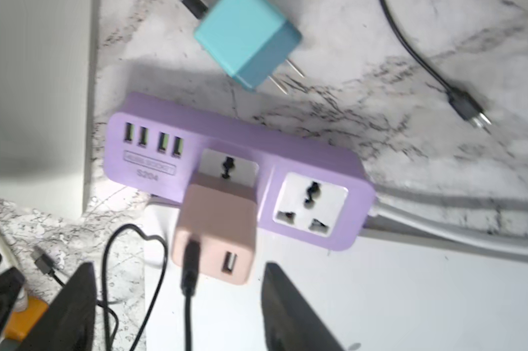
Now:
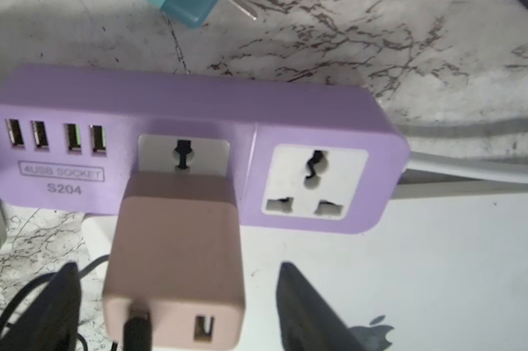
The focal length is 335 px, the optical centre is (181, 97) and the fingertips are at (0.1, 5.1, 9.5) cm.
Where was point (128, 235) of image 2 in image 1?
[191, 203]
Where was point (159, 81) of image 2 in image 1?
[219, 119]
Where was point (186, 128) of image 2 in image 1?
[233, 150]
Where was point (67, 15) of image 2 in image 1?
[170, 68]
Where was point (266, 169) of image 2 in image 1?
[279, 188]
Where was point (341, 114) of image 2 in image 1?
[333, 162]
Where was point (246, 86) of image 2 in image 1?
[274, 133]
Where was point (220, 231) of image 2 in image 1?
[246, 214]
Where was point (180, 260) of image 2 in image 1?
[220, 221]
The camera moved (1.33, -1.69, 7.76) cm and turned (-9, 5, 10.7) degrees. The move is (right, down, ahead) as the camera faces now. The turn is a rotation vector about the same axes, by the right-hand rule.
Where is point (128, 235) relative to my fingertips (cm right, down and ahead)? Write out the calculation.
Match in image 1: (191, 203)
Lens distortion: small
With the camera's turn undone = (191, 203) rotated by (9, -5, -10.7) degrees = (176, 147)
Shift in y = 147 − 235 = -88 px
Pixels from centre = 147 − 97 = 50 px
Depth = (focal length × move down − pixels from centre × move ahead) / shift = (335 × (-1.69) − 50 × 7.76) / (-88) = (-566.15 − 388) / (-88) = -954.15 / (-88) = 10.8 cm
Right of the camera ≈ -1.7 cm
Down from the camera ≈ 4.2 cm
Offset = (right, down, depth) − fingertips = (-1.7, 4.2, 10.8) − (0.1, 5.1, 9.5) = (-1.8, -0.9, 1.3) cm
Is that point where the fingertips would close? no
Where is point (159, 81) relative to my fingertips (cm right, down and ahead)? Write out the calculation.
Match in image 1: (219, 119)
Lens distortion: small
With the camera's turn undone = (219, 119) rotated by (9, -5, -10.7) degrees = (188, 62)
Shift in x = 188 − 159 = 29 px
Pixels from centre = 188 − 181 = 7 px
Depth = (focal length × move right − pixels from centre × move ahead) / shift = (335 × 1.33 − 7 × 7.76) / 29 = (445.55 − 54.32) / 29 = 391.23 / 29 = 13.5 cm
Right of the camera = (x − centre x) × depth / focal length = (159 − 181) × 13.5 / 335 = -0.9 cm
Down from the camera = (y − centre y) × depth / focal length = (81 − 97) × 13.5 / 335 = -0.6 cm
Offset = (right, down, depth) − fingertips = (-0.9, -0.6, 13.5) − (0.1, 5.1, 9.5) = (-1.0, -5.7, 4.0) cm
Is that point where the fingertips would close? no
